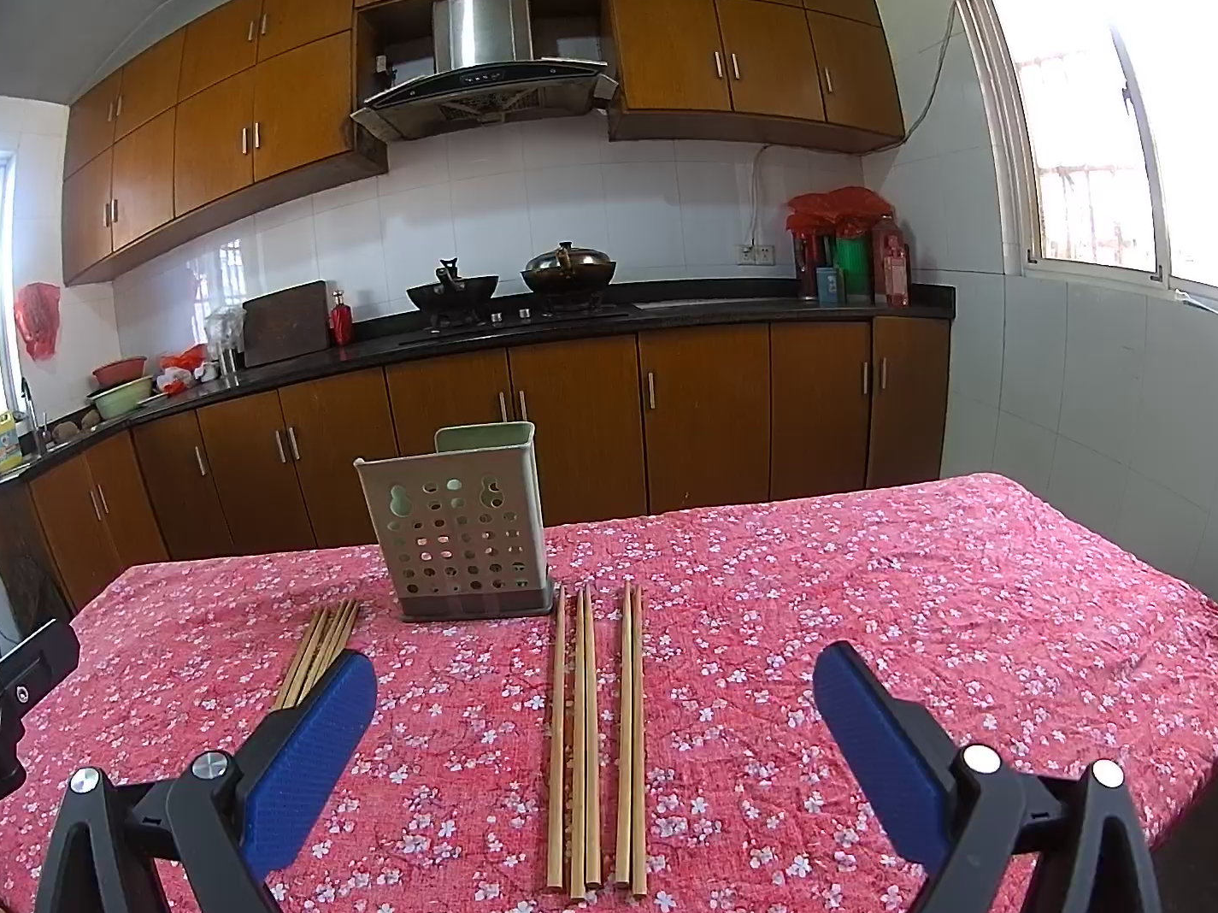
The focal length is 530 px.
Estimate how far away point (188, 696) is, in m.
0.314
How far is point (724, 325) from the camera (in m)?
1.516
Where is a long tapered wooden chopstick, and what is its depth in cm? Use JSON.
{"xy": [561, 639], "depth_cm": 37.9}
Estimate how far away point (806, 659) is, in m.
0.334
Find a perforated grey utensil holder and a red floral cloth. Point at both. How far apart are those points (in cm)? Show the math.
Perforated grey utensil holder: pixel (457, 512), depth ≈ 38.2 cm
Red floral cloth: pixel (1032, 582), depth ≈ 35.9 cm
Difference in the image plane ≈ 50.8 cm
Depth difference = 38.2 - 35.9 = 2.3 cm
Total distance = sqrt(difference in the image plane^2 + depth difference^2) = sqrt(50.8^2 + 2.3^2) = 50.9 cm
